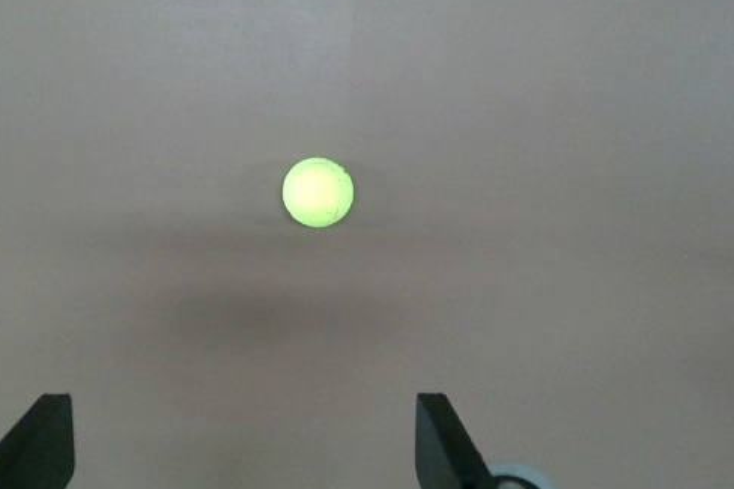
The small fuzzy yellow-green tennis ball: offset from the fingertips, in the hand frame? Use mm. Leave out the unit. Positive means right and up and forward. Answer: [+40, +23, +370]
